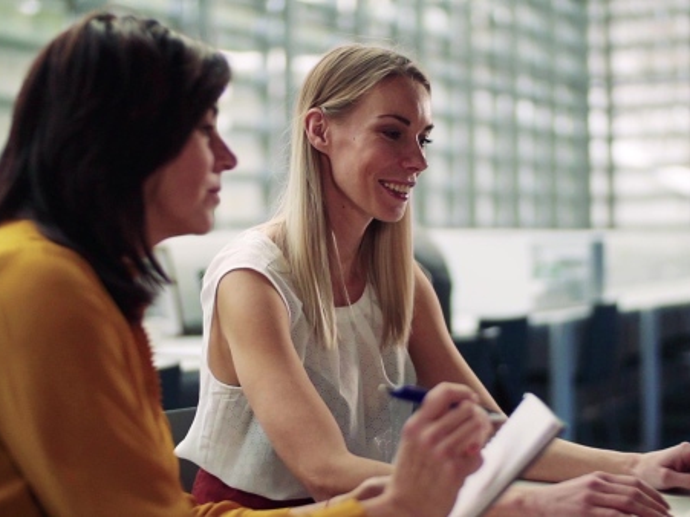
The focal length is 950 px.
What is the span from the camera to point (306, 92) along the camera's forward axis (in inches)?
59.4

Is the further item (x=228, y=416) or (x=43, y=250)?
(x=228, y=416)

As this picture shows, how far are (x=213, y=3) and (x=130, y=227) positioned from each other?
9052 mm

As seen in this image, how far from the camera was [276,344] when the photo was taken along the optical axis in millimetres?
1222

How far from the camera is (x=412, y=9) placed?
1330 cm

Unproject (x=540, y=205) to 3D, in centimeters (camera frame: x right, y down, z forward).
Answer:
(360, -97, 1744)

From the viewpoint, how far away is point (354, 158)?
4.72ft

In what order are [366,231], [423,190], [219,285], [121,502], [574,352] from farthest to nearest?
[423,190] > [574,352] > [366,231] > [219,285] > [121,502]

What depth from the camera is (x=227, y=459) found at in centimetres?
133

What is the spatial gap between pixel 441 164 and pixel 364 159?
1289cm

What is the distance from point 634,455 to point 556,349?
384 cm

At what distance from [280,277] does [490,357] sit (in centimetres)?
292

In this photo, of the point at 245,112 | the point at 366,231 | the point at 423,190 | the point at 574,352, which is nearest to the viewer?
the point at 366,231

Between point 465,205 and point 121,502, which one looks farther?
point 465,205

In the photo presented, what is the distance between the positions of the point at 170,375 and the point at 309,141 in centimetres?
127

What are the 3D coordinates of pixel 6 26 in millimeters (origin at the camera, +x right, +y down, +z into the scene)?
(-2551, -1749, 7257)

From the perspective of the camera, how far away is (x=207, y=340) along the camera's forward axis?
1.34m

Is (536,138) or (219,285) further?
(536,138)

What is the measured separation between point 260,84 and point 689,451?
9.61 meters

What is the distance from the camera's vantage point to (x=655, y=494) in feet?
3.50

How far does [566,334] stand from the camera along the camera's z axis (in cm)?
514

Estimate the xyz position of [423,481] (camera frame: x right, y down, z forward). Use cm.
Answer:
(7, 19, 80)

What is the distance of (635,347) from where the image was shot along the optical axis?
5.91 m
